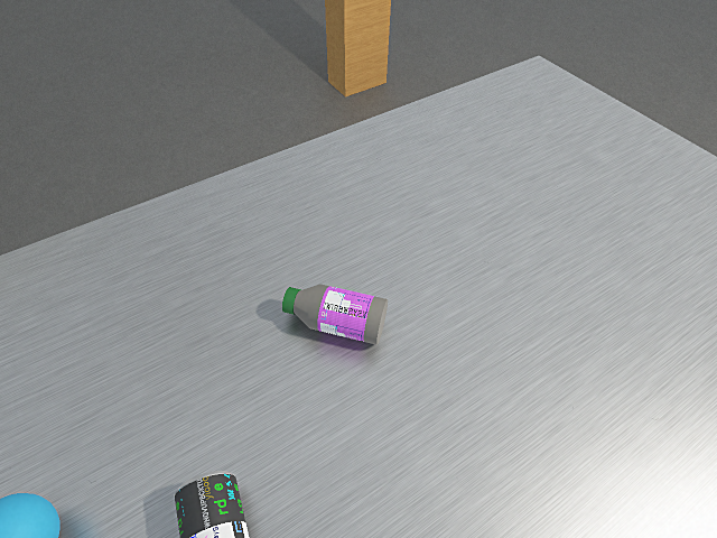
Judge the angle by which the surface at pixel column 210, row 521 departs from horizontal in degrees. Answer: Approx. 6°
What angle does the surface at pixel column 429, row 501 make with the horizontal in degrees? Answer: Approx. 0°
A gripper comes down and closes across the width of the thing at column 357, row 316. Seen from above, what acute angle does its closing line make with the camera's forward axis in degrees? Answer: Approx. 15°
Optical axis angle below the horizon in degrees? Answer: Approx. 51°
